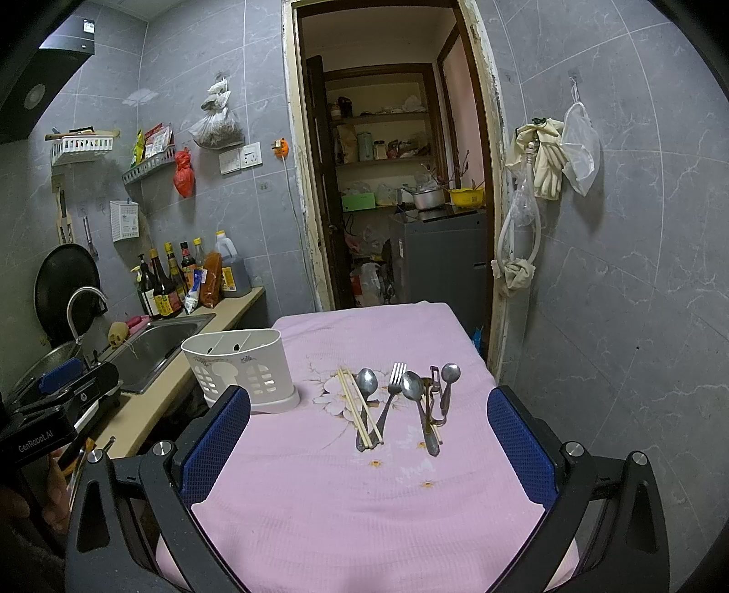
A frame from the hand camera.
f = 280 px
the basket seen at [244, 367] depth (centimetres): 38.9
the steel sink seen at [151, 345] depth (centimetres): 80.8
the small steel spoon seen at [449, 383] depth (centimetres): 45.0
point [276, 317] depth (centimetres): 110.2
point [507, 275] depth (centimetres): 88.6
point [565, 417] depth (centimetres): 74.4
